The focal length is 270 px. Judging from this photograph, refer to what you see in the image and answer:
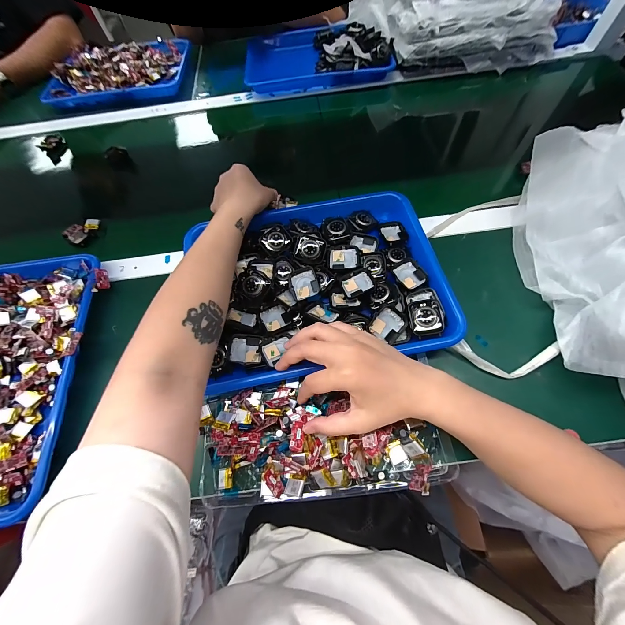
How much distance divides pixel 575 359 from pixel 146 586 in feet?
1.343

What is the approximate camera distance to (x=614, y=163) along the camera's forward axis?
319 mm

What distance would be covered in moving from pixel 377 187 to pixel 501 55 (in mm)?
1581

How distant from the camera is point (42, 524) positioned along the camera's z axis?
0.473 ft

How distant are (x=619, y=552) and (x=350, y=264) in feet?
1.135

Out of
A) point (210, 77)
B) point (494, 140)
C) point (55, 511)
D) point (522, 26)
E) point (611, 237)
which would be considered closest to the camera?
point (55, 511)

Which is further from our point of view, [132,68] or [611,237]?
[132,68]

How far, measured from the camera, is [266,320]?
336 millimetres

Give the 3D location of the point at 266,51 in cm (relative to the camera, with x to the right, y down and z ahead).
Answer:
(-11.2, -64.1, 67.1)

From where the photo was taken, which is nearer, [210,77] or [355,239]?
[355,239]

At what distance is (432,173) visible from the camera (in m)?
1.783

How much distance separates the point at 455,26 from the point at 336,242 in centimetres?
56.9

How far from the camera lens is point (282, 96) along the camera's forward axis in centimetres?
61.6

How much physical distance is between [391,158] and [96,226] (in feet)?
6.496

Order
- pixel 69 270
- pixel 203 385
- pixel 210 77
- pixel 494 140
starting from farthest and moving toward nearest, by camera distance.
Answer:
1. pixel 494 140
2. pixel 210 77
3. pixel 69 270
4. pixel 203 385

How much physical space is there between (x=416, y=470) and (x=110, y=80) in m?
0.979

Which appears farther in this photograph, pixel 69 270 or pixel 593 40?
pixel 593 40

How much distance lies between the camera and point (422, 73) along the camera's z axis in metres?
0.590

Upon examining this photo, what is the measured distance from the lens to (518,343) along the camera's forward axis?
1.086 feet

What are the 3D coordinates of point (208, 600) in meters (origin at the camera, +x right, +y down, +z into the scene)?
(-0.082, 0.225, 0.214)

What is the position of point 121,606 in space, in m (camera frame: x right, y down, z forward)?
(-0.088, 0.135, 0.125)

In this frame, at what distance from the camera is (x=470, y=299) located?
365 millimetres

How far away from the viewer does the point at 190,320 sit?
0.229 m
